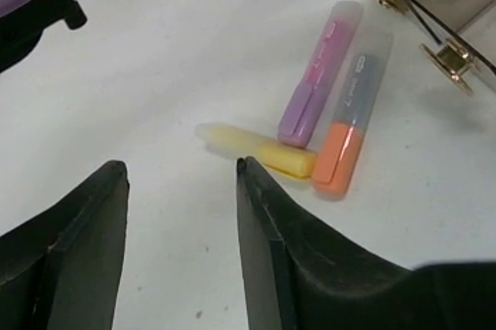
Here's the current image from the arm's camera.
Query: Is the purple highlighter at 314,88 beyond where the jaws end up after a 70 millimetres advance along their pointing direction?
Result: Yes
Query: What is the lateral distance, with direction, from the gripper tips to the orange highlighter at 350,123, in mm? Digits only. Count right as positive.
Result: 102
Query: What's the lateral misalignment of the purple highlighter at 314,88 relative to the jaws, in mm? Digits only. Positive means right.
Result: 86
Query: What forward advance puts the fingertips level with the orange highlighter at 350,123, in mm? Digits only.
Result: 131
